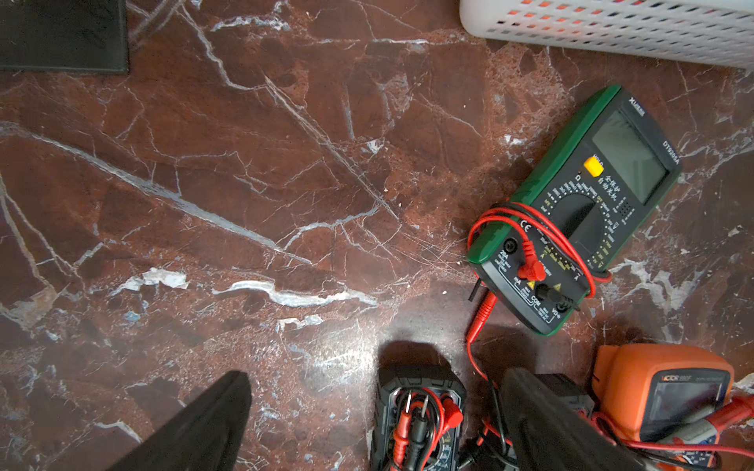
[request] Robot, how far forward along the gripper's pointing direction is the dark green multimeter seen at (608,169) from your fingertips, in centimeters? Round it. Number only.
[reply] 13
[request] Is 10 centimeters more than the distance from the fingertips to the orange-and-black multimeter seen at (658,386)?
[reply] Nope
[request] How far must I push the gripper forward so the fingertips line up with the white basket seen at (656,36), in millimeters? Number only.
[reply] 148
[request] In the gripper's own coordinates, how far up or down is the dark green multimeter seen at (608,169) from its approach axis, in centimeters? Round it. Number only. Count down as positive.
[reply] -4
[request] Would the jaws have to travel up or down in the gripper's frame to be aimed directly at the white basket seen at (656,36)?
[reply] up
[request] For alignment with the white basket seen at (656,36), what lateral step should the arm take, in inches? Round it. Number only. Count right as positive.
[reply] 7
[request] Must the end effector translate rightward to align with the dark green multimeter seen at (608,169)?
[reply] Yep
